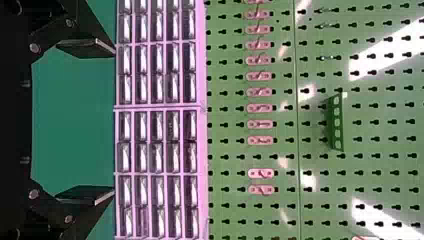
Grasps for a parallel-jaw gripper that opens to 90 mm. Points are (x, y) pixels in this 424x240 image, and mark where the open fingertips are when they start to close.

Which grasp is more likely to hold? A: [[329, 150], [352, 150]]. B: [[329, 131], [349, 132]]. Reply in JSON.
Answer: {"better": "B", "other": "off_balance"}

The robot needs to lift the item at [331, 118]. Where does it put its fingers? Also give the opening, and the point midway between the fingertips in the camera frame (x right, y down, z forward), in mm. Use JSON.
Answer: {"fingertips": [[328, 120], [350, 119]], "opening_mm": 60, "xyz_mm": [354, -5, 601]}

